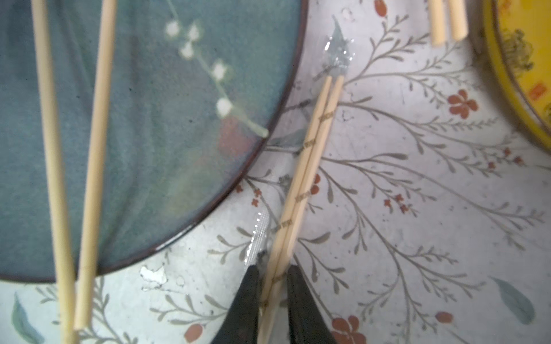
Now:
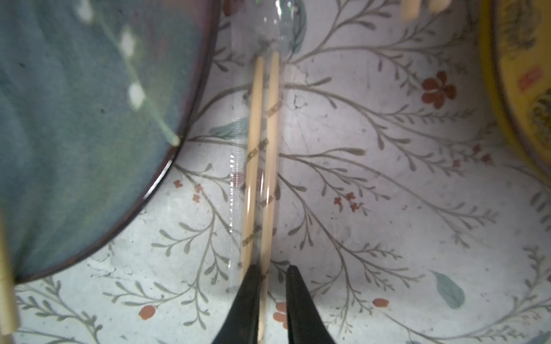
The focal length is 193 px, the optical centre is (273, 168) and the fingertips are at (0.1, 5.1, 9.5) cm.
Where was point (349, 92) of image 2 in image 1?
[387, 107]
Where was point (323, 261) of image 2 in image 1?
[379, 267]
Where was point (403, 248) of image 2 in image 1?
[457, 252]
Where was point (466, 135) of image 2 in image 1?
[494, 140]
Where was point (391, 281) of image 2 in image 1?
[451, 290]
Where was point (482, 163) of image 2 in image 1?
[515, 164]
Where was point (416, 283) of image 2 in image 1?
[478, 292]
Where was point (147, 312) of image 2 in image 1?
[193, 333]
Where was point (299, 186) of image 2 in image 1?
[350, 189]
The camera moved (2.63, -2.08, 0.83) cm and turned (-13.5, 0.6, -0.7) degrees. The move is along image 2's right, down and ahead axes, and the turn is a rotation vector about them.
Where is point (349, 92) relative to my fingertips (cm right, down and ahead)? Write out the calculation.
Same point in image 1: (387, 107)
Lens distortion: small
With the camera's turn undone = (387, 107) rotated by (13.5, -0.6, 0.7) degrees = (398, 54)
Parallax in x = 398 - 349 = 49 px
Pixels from centre = 398 - 273 = 125 px
Depth = (focal length * move right - pixels from centre * move ahead) / parallax = (193 * 2.63 - 125 * 0.83) / 49 = (507.59 - 103.75) / 49 = 403.84 / 49 = 8.2 cm
Right of the camera ~ 3.2 cm
Down from the camera ~ -3.0 cm
From the fingertips = (right, down, depth) - fingertips = (3.2, -3.0, 8.2) - (0.1, 5.1, 9.5) = (3.1, -8.1, -1.3) cm
If I closed now, would that point be between the fingertips? no
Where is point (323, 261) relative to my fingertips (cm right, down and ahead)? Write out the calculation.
Same point in image 1: (379, 267)
Lens distortion: small
With the camera's turn undone = (379, 267) rotated by (13.5, -0.6, 0.7) degrees = (367, 216)
Parallax in y = 216 - 261 = -45 px
Pixels from centre = 216 - 168 = 48 px
Depth = (focal length * move down - pixels from centre * move ahead) / parallax = (193 * (-2.08) - 48 * 0.83) / (-45) = (-401.44 - 39.84) / (-45) = -441.28 / (-45) = 9.8 cm
Right of the camera ~ 2.6 cm
Down from the camera ~ 4.4 cm
From the fingertips = (right, down, depth) - fingertips = (2.6, 4.4, 9.8) - (0.1, 5.1, 9.5) = (2.5, -0.7, 0.3) cm
If I closed now, would that point be between the fingertips? maybe
